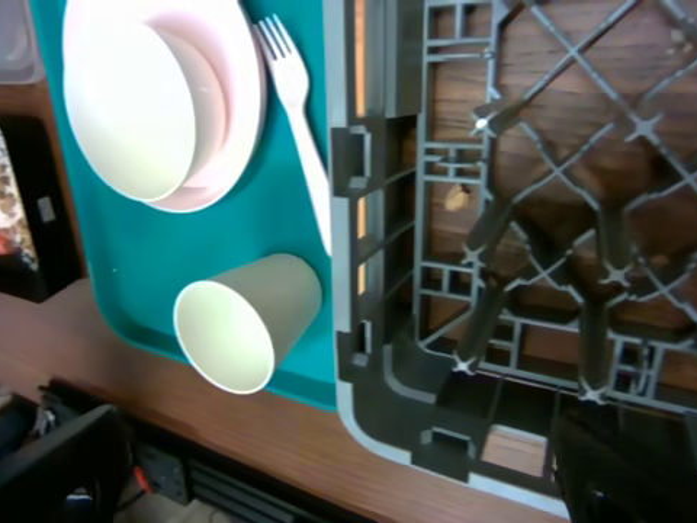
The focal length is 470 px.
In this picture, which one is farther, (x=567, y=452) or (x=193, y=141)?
(x=193, y=141)

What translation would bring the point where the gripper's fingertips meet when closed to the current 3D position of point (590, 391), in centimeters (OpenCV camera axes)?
(9.9, 1.8, 9.5)

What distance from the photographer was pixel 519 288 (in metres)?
0.280

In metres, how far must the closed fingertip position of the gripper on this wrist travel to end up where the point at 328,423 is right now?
0.325

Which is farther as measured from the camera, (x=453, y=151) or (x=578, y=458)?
(x=453, y=151)

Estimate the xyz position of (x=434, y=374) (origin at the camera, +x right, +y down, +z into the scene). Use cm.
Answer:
(5.3, 6.9, 28.9)

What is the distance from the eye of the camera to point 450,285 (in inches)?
11.31

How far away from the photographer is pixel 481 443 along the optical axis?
0.240 metres

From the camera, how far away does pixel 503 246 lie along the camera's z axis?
0.278 meters

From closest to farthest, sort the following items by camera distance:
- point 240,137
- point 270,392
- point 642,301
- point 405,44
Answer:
point 405,44, point 642,301, point 240,137, point 270,392

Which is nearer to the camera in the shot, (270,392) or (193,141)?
(193,141)

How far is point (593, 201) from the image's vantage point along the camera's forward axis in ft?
0.773

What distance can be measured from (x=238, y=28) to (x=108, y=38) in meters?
0.116

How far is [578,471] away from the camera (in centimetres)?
8.7

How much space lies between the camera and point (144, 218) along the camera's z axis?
41.0cm

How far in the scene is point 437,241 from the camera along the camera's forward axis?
11.53 inches

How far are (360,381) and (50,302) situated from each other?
457 mm

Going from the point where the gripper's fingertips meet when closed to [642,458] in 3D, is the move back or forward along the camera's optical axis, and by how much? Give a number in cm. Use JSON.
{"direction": "back", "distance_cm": 2.4}

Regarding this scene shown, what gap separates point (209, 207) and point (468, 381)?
0.232 metres

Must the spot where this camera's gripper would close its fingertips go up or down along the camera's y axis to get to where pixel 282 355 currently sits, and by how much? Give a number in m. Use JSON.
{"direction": "down", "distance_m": 0.023}

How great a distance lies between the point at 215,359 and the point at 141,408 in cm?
28.7

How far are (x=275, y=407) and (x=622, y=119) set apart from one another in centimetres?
34.4

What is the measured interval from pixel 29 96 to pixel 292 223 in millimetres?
296

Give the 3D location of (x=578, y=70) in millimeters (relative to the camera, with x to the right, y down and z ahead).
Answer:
(114, -95, 233)

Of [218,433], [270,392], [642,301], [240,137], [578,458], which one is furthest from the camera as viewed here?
[218,433]

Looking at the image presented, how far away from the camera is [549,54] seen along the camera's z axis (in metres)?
0.237

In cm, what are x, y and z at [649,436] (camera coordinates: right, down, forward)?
(15.3, 8.9, 23.9)
